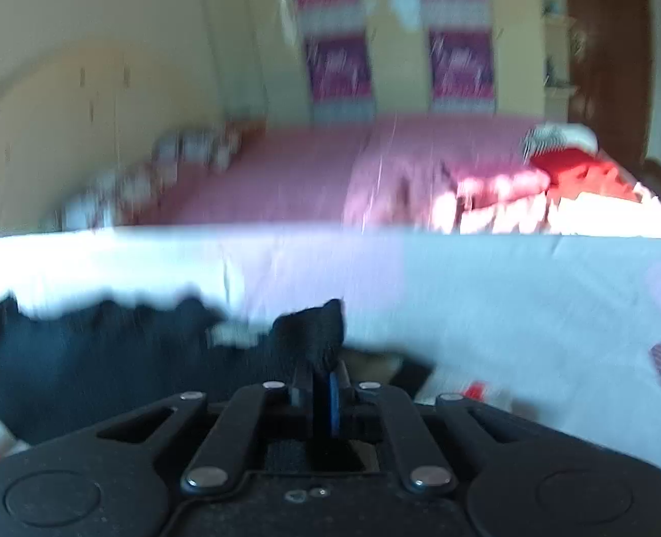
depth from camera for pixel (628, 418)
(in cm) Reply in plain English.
In this image, the depth of pixel (628, 418) is roughly 13.8cm.
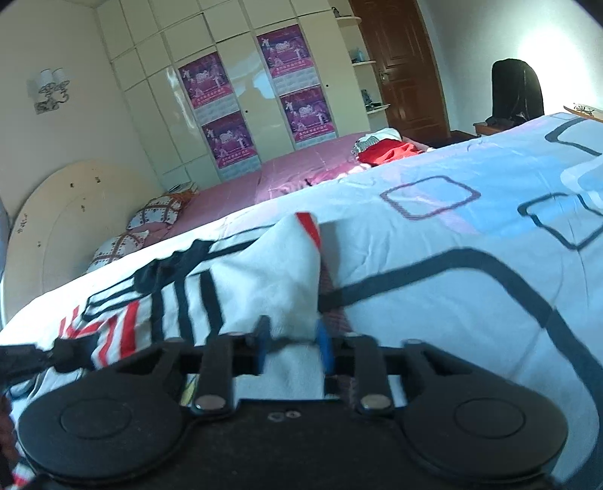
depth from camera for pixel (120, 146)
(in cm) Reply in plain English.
In this image, the depth of pixel (120, 146) is roughly 190.5cm.
